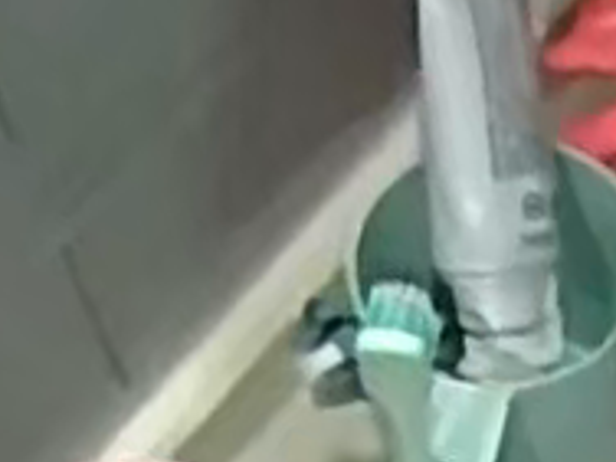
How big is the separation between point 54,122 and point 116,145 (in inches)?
1.05

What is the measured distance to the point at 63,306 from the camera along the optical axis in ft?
1.755

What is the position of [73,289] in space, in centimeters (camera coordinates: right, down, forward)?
(-5.8, 1.5, 53.5)

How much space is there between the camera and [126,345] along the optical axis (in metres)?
0.560

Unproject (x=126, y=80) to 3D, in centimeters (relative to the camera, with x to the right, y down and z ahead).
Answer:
(-4.3, -3.6, 51.5)

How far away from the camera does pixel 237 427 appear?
0.600m

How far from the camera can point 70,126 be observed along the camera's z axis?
506 millimetres

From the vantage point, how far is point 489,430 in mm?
496

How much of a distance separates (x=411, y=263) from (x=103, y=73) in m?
0.095

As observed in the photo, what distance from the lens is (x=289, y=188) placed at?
575 millimetres

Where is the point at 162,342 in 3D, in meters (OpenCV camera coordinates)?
(-0.039, 0.030, 0.570)

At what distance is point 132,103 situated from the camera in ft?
1.704

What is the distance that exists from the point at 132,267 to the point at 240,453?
0.078 meters

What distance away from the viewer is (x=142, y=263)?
54.7cm

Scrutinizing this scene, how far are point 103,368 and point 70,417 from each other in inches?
0.60

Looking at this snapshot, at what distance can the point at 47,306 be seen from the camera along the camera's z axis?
0.531 meters
